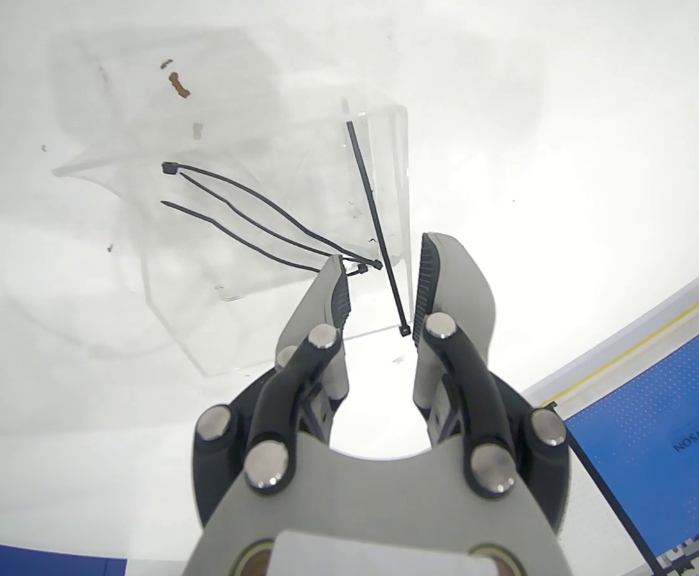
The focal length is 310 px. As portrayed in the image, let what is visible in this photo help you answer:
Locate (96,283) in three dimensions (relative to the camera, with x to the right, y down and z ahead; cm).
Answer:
(-11.9, -0.2, 14.3)

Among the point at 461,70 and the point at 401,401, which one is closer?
the point at 461,70

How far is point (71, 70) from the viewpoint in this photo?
96mm

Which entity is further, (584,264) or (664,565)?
(664,565)

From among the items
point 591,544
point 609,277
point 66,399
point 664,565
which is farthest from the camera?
point 591,544

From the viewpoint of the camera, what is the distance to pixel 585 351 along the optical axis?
0.297m

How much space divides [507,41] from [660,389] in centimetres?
311.7

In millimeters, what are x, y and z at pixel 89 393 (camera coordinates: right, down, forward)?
(-155, 63, 185)

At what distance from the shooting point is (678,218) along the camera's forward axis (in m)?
0.200

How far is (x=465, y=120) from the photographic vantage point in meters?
0.124

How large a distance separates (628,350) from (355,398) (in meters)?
2.927

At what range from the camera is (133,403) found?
0.654 feet

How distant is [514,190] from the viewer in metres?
0.153

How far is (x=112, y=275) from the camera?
144 millimetres

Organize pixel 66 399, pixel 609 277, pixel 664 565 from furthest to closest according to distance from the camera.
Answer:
pixel 664 565, pixel 609 277, pixel 66 399

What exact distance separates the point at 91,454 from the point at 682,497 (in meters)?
3.064

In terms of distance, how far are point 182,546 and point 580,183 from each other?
58.7 centimetres

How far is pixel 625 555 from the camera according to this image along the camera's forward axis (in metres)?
1.782

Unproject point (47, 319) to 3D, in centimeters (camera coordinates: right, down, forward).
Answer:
(-14.6, 1.6, 14.6)

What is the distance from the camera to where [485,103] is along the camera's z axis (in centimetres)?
12.0

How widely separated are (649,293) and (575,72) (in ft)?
0.820

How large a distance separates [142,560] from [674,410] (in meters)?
3.077

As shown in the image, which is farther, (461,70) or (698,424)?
(698,424)
